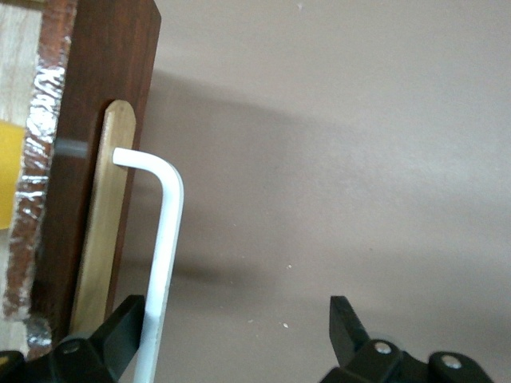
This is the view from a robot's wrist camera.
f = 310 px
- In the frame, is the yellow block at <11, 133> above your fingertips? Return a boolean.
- True
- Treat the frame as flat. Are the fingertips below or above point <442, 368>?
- Above
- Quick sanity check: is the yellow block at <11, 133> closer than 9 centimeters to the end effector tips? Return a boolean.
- False
